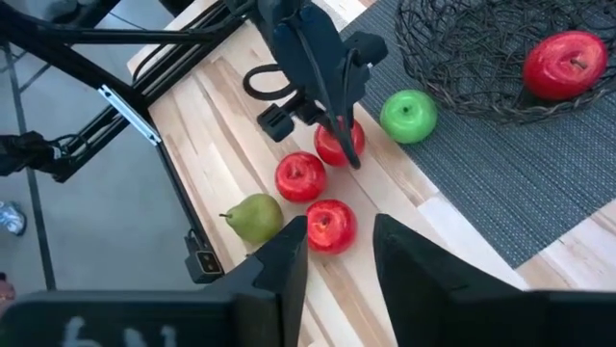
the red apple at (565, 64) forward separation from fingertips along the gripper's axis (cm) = 30.6
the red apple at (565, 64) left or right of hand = right
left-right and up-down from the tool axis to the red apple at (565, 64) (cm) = 29.8 to the right / 5.0 up
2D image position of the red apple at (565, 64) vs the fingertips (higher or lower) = higher
